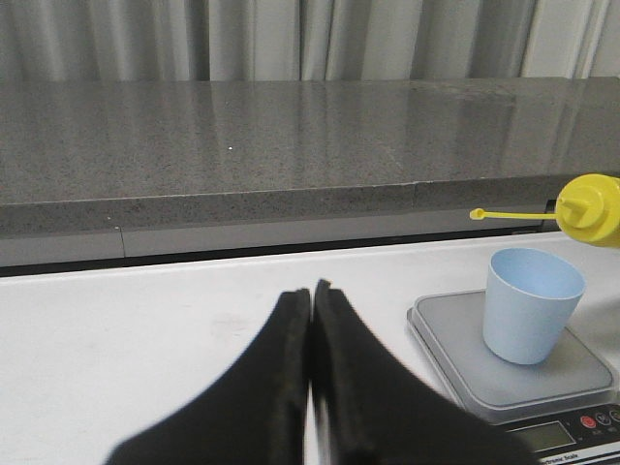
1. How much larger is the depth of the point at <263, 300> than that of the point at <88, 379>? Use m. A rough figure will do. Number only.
0.11
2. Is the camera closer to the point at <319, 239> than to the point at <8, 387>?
nope
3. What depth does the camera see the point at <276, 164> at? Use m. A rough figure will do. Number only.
0.66
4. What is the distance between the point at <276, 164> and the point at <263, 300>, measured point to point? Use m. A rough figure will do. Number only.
0.20
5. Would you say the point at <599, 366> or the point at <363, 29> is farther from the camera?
point at <363, 29>
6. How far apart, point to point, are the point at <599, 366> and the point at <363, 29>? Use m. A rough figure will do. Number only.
0.95
